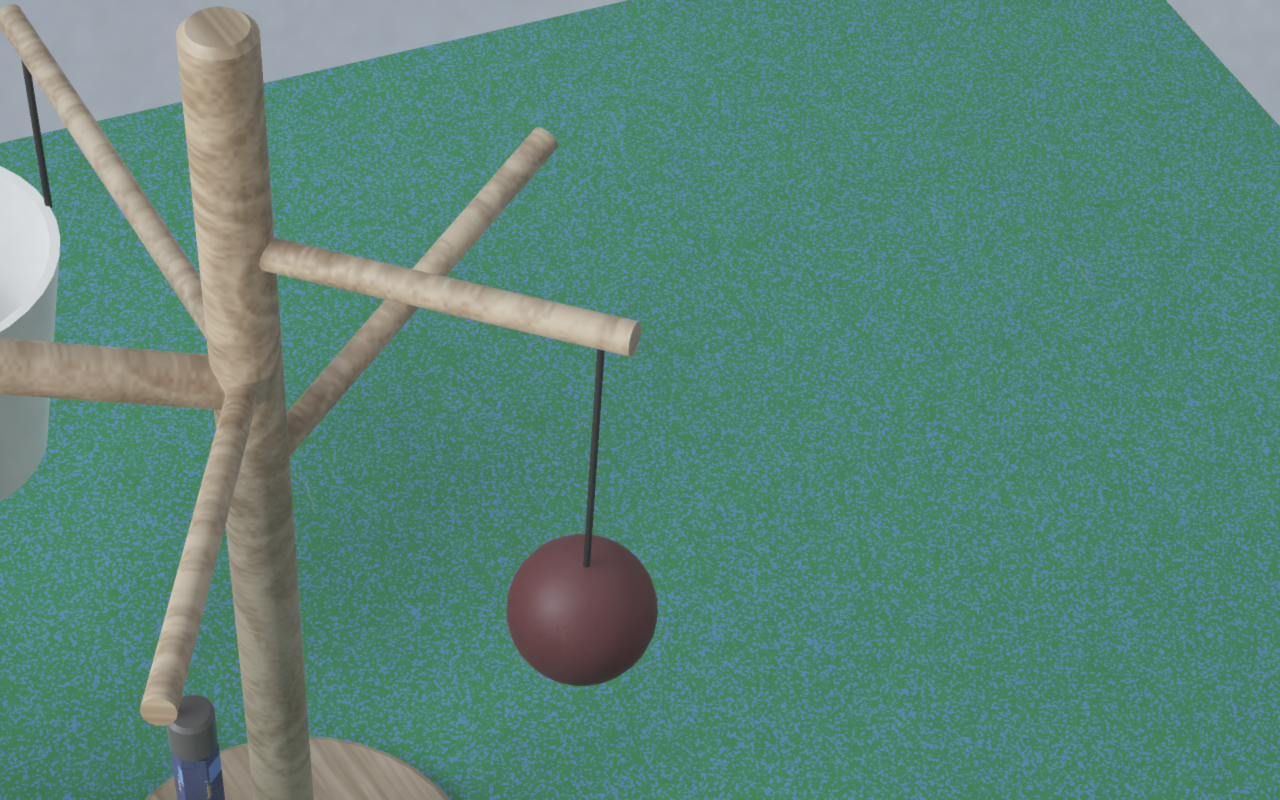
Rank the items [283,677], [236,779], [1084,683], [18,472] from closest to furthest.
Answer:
1. [283,677]
2. [18,472]
3. [236,779]
4. [1084,683]

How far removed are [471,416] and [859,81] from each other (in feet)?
0.900

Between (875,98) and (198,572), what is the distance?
0.626 m

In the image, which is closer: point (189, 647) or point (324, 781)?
point (189, 647)

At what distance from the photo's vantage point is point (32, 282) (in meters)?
0.747

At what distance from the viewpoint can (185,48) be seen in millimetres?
539

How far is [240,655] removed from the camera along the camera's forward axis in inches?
27.71

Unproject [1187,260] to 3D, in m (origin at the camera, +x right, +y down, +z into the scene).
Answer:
(0.236, -0.060, 1.058)

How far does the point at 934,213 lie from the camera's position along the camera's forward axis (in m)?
1.069

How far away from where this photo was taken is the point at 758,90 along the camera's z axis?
3.669 feet

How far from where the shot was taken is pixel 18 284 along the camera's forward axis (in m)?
0.755

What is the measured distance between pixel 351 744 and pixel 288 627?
165mm

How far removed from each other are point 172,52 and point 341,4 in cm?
15.9

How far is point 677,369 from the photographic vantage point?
3.268 ft

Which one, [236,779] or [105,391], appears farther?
[236,779]

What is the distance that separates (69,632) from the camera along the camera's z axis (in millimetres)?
889

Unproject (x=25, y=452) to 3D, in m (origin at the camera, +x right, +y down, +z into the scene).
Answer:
(-0.187, 0.016, 0.748)
